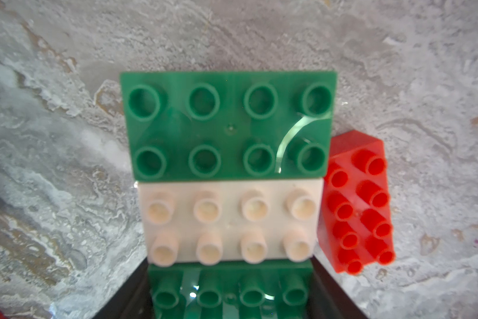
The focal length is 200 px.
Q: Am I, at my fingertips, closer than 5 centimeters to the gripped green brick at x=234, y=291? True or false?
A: True.
